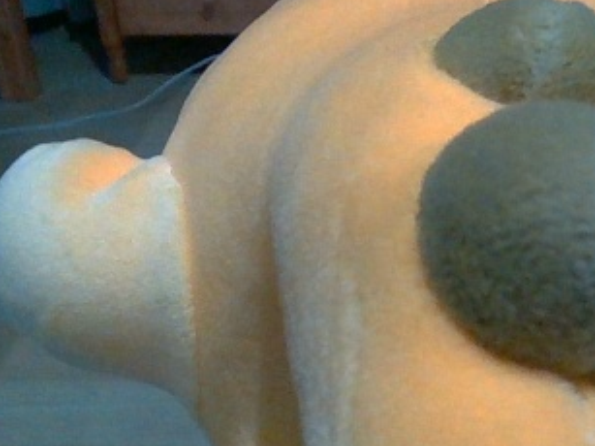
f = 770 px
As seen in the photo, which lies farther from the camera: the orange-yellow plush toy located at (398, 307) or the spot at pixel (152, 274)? The spot at pixel (152, 274)
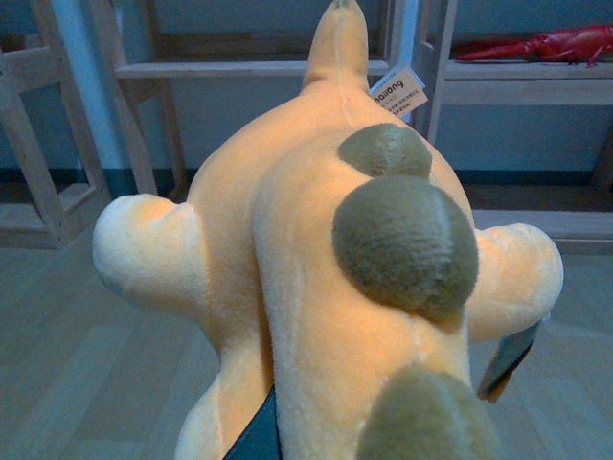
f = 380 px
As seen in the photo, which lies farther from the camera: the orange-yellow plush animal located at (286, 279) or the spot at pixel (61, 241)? The spot at pixel (61, 241)
